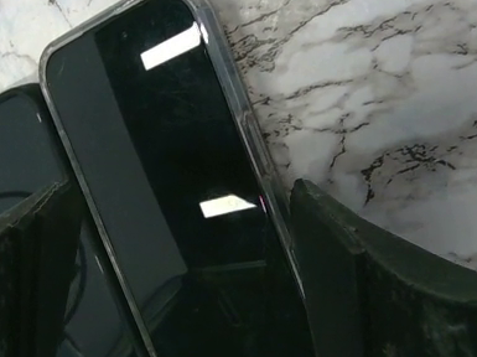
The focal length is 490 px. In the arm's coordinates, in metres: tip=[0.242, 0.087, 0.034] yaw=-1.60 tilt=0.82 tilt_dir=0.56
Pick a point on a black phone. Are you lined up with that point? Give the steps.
Black phone: pixel (4, 149)
Where the gripper would land if it went straight down: (198, 183)
Error right in the image ~ -0.092 m
Error up in the image ~ 0.001 m
Image right, in the arm's axes = (cos(yaw), sin(yaw)) = (cos(-1.60), sin(-1.60)) = (-0.029, -1.000)
Image up, in the arm's axes = (-sin(yaw), cos(yaw)) = (1.000, -0.029)
Move = error right * image right + error up * image up = -0.092 * (-0.029, -1.000) + 0.001 * (1.000, -0.029) = (0.004, 0.092) m
Goal = tip + move = (0.242, 0.087) + (0.004, 0.092) = (0.246, 0.179) m
Length of the move = sqrt(0.004**2 + 0.092**2) = 0.092 m
Lined up (within 0.02 m)? 0.092 >= 0.02, so no
